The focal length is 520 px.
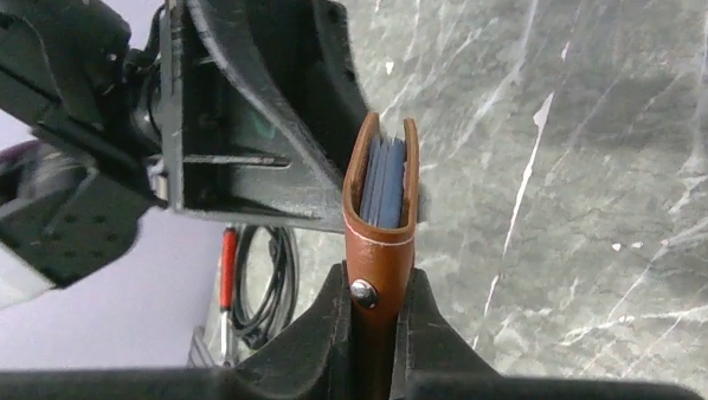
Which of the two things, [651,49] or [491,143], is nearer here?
[651,49]

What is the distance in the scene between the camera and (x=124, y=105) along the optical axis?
284 millimetres

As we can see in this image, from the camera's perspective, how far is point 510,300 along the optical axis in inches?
11.76

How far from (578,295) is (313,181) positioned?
16.6cm

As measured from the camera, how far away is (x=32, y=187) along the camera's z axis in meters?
0.296

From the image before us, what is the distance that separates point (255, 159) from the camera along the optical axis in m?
0.196

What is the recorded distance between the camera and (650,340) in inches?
8.87

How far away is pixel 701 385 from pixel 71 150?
1.064ft

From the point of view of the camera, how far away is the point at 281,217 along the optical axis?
7.42 inches

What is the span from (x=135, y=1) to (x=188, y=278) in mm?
379

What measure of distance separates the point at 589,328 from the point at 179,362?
2.345ft

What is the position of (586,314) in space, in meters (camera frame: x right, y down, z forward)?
(0.121, 0.060, 0.255)

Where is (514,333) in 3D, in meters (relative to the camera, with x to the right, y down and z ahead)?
(0.095, 0.079, 0.293)

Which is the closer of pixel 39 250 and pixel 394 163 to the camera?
pixel 394 163

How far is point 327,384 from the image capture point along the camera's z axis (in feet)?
0.230

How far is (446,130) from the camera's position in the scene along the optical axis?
36.8cm

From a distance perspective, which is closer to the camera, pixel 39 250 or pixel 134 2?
pixel 39 250

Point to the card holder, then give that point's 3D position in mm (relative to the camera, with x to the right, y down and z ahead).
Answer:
(379, 239), at (6, 8, 107)
